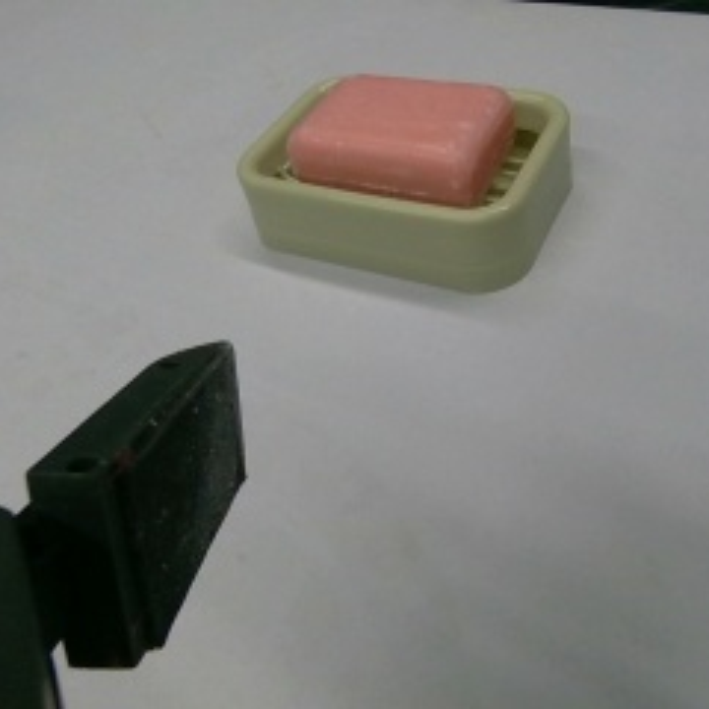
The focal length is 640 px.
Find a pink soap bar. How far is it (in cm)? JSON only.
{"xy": [406, 140], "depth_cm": 23.0}
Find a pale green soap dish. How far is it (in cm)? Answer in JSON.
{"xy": [468, 249], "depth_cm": 22.3}
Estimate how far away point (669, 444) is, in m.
0.187
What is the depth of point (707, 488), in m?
0.177
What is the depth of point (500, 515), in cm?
18.2
